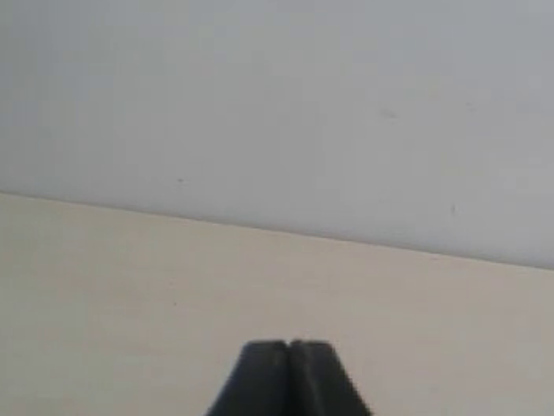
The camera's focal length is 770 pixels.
Guess how far the point at (252, 8) is from the lens.
Roughly 63.0 centimetres.
I'm trying to figure out how much farther back the point at (10, 194) is than the point at (155, 364). Any idea?
My estimate is 19.7 centimetres.
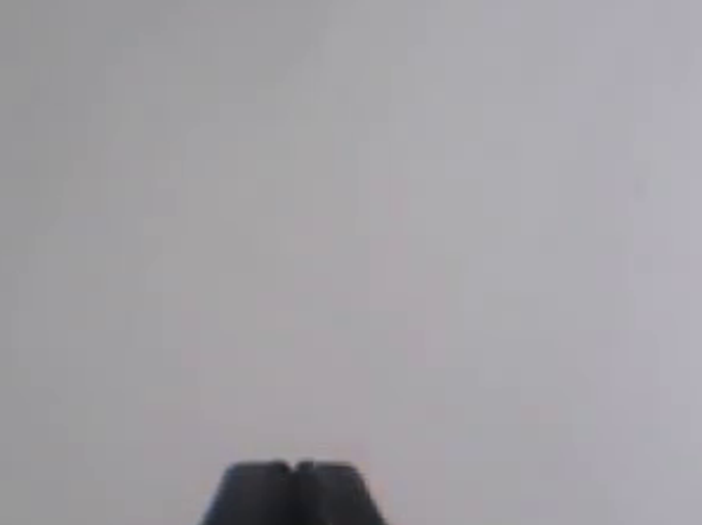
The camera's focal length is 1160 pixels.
Guess how far the point at (90, 135) is from the lens.
Roughly 40.2 centimetres.
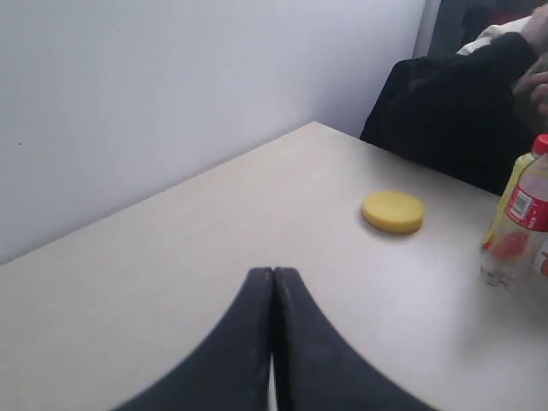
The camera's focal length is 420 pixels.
Guess how far the red label near (524, 224) is from the lens.
Roughly 52.1 centimetres.
